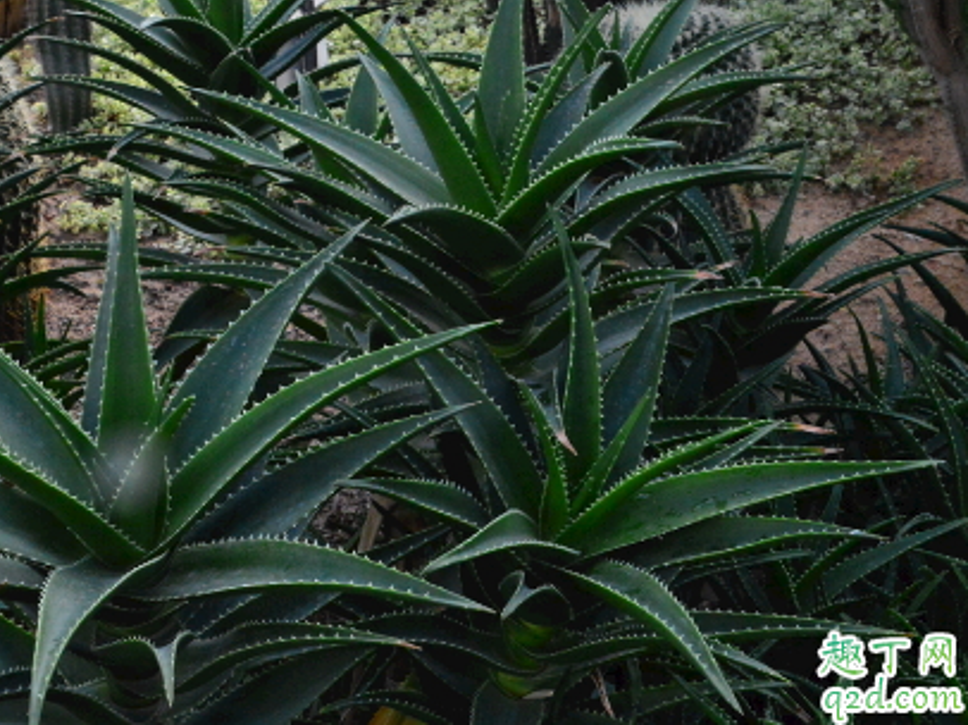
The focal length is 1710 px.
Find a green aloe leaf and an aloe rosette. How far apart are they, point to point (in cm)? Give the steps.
Green aloe leaf: pixel (714, 499), depth ≈ 139.2 cm
Aloe rosette: pixel (613, 530), depth ≈ 139.5 cm
Difference in the image plane ≈ 8.5 cm
Depth difference = 139.5 − 139.2 = 0.3 cm
Straight-line distance = √(difference in the image plane² + depth difference²) = √(8.5² + 0.3²) = 8.5 cm
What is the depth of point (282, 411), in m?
1.325
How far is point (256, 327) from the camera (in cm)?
143.0
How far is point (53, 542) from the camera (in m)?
1.328
